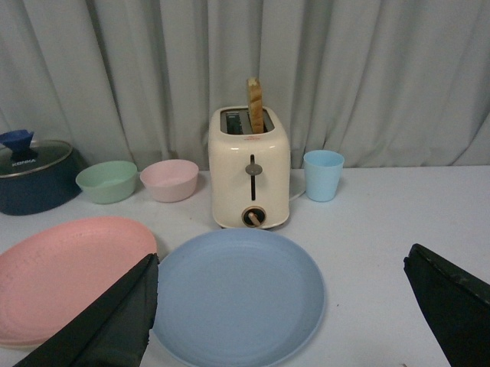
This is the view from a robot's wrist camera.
- the blue plate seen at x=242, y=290 forward distance from tips along the gripper's axis (cm): 21
- horizontal and vertical TCP correction for the blue plate (cm): left by 1 / down by 26
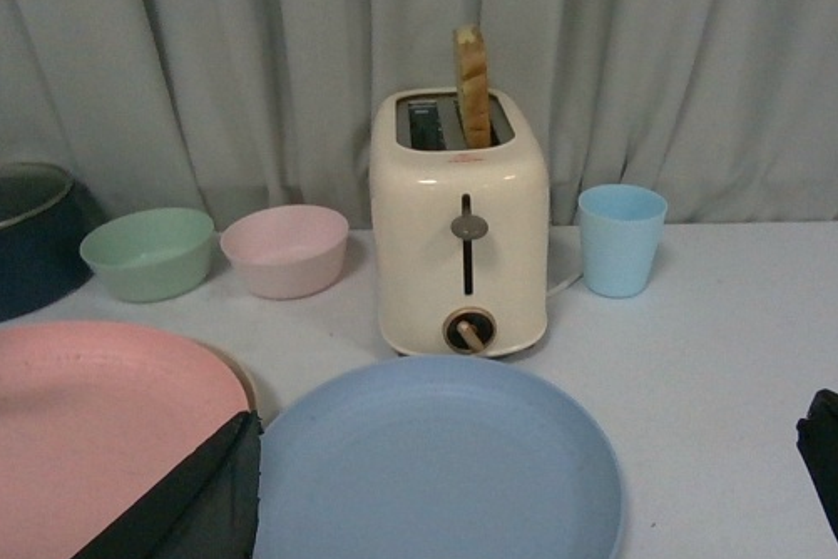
- the blue plate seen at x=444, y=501 forward distance from tips along the gripper's axis (cm): 20
- horizontal and vertical TCP correction for the blue plate (cm): left by 1 / down by 26
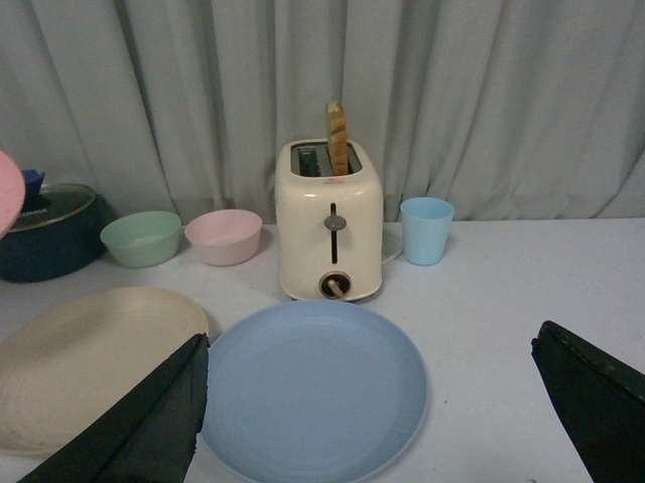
- the blue plate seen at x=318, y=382 forward distance from tips along the gripper's axis (cm): 21
- horizontal and vertical TCP correction for the blue plate (cm): left by 1 / down by 26
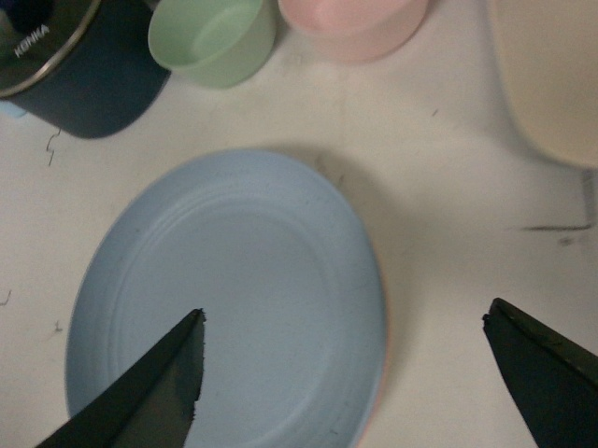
- the blue plate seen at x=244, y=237 forward distance from tips along the gripper's axis (cm): 15
